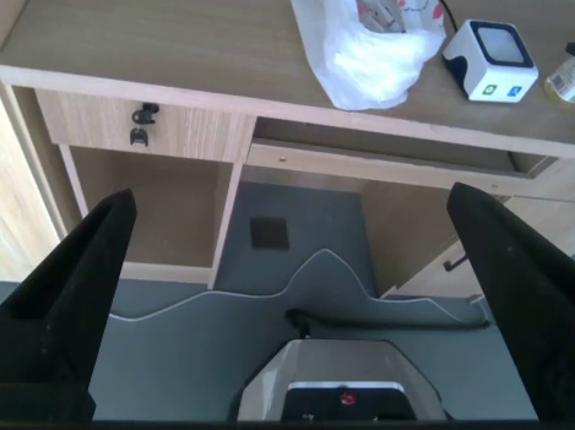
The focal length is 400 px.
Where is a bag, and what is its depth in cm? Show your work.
Location: (357, 60)
Endpoints: (305, 49), (438, 49)
Apparent span = 438 − 305 = 133 px
Physical span ≈ 16.6 cm
Distance = focal length × physical span / apparent span = 400 × 16.6 / 133 = 49.9 cm
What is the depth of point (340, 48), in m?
0.483
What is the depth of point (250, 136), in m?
0.600
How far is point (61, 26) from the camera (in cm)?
52.8
